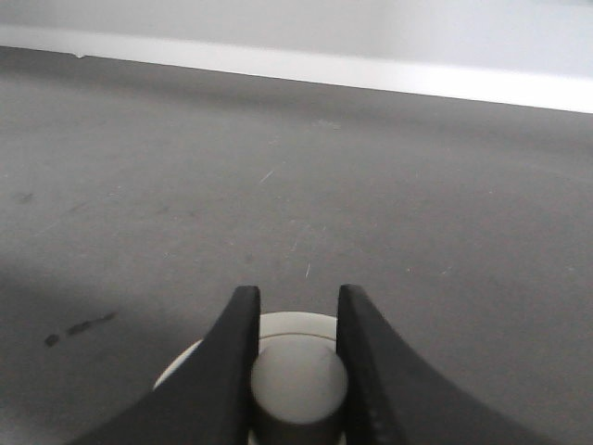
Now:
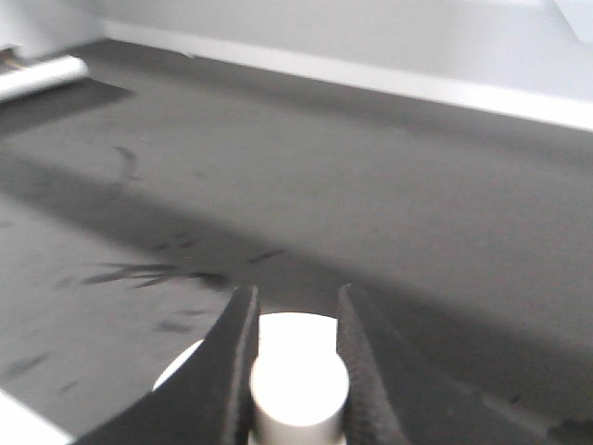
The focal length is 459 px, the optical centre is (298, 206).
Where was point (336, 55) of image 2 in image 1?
[250, 39]
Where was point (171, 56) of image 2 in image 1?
[53, 56]
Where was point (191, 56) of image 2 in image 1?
[80, 55]
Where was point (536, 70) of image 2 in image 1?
[492, 38]
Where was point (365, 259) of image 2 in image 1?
hidden
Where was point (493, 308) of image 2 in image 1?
[466, 390]
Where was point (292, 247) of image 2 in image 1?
[134, 306]
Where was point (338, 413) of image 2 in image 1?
moved
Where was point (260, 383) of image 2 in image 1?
moved
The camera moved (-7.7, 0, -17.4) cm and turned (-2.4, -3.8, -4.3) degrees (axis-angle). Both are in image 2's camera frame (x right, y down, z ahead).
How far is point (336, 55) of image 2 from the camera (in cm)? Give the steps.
In image 1: (250, 39)
Lens distortion: small
Without the rotation = (250, 39) rotated by (2.4, 3.8, 4.3) degrees = (294, 16)
Disparity in x = 294 - 336 = -42 px
Pixels from centre = 294 - 298 = -4 px
Depth = (focal length × move right - pixels from centre × move ahead) / disparity = (459 × (-7.7) - (-4) × (-17.4)) / (-42) = (-3534.3 - 69.6) / (-42) = -3603.9 / (-42) = 85.8 cm
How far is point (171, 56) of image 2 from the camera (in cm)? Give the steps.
In image 1: (53, 56)
Lens distortion: small
Without the rotation = (53, 56) rotated by (2.4, 3.8, 4.3) degrees = (100, 23)
Disparity in x = 100 - 171 = -71 px
Pixels from centre = 100 - 298 = -198 px
Depth = (focal length × move right - pixels from centre × move ahead) / disparity = (459 × (-7.7) - (-198) × (-17.4)) / (-71) = (-3534.3 - 3445.2) / (-71) = -6979.5 / (-71) = 98.3 cm
